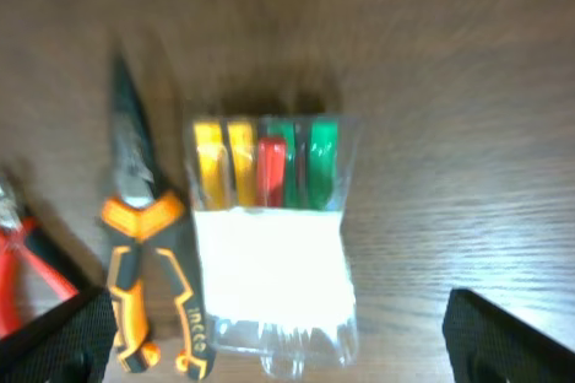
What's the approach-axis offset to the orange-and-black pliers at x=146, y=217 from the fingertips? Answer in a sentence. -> In the pointing direction, the distance still to close between the jaws and the orange-and-black pliers at x=146, y=217 is 8.0 cm.
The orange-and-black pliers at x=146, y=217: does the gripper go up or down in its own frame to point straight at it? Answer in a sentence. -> For pointing at the orange-and-black pliers at x=146, y=217, the required vertical shift in the end effector's frame is down.
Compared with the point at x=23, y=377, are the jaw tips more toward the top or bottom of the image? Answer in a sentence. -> The jaw tips are nearer the top of the image than the point at x=23, y=377.
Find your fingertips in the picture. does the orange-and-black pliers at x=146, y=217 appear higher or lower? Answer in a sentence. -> In the picture, the orange-and-black pliers at x=146, y=217 appears higher than the fingertips.
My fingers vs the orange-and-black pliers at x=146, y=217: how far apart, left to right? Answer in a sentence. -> The left/right gap between the gripper fingers and the orange-and-black pliers at x=146, y=217 measures 5.8 cm to the left.
